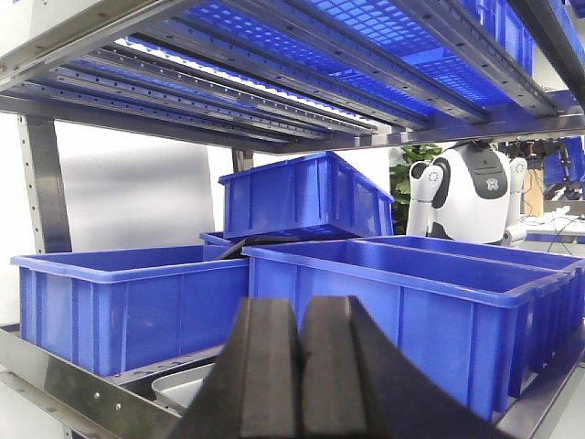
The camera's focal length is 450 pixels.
**If I'm looking through this camera, how far away is the spot at (180,238)?
A: 3.719 m
B: 2.198 m
C: 1.299 m
D: 6.292 m**
C

**Which of the spot at (61,102) or the spot at (271,150) is the shorter distance from the camera?
A: the spot at (271,150)
B: the spot at (61,102)**
B

**Tell me the distance from the viewpoint to the spot at (515,297).
A: 0.530 m
B: 0.817 m
C: 1.259 m**
A

**What's the distance between the spot at (180,238) and the spot at (515,297)?
A: 0.553 m
B: 0.964 m**
B

**What is the depth value of the spot at (95,244)?
A: 1.111 m
B: 4.076 m
C: 7.809 m
D: 2.128 m**
A

**Measure the straight-line distance from the spot at (323,172) to the spot at (95,244).
A: 1.289 m
B: 0.589 m**
B

**What's the range from the camera to the spot at (316,217)?
A: 3.512 m
B: 1.631 m
C: 1.112 m
D: 2.393 m**
C

